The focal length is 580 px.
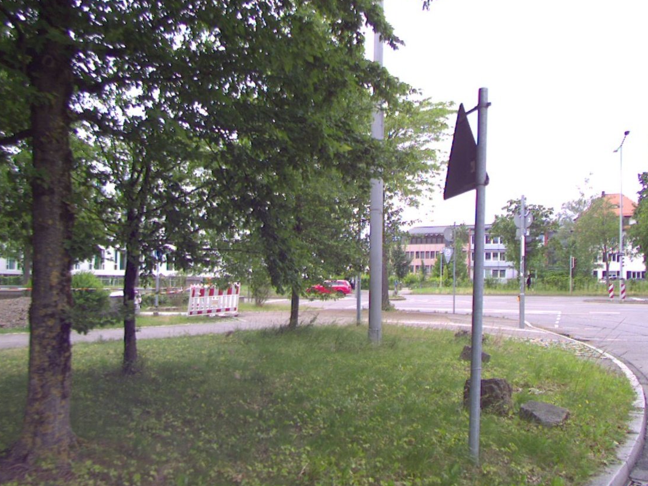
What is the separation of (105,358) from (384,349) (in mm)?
4620

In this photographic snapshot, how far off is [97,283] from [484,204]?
1442 centimetres

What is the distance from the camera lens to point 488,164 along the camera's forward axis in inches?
178

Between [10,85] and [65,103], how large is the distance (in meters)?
0.60

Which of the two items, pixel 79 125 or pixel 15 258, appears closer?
pixel 79 125

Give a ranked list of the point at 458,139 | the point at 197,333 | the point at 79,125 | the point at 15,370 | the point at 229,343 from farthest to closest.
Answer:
the point at 197,333 → the point at 229,343 → the point at 15,370 → the point at 458,139 → the point at 79,125

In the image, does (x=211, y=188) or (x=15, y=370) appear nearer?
(x=211, y=188)

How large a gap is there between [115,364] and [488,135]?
5.83 meters

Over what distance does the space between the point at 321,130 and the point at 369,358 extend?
487cm

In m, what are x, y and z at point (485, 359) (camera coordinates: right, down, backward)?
(2.53, 1.76, -9.26)

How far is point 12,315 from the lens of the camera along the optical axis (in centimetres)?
1493

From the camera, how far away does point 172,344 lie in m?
11.4

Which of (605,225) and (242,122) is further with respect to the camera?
(605,225)

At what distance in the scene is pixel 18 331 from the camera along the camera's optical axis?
46.8ft

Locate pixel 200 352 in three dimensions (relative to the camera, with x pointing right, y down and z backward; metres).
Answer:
(-2.16, 1.84, -10.06)

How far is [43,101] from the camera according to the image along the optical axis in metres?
3.94

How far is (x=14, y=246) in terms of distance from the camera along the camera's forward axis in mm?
27076

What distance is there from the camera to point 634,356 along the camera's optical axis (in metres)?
11.9

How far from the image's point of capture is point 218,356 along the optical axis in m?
9.55

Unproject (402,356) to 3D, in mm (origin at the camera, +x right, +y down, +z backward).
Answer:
(1212, 1717, -9182)

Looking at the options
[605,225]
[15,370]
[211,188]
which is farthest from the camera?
[605,225]

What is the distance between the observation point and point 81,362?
8.88 meters

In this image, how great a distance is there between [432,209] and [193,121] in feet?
70.8
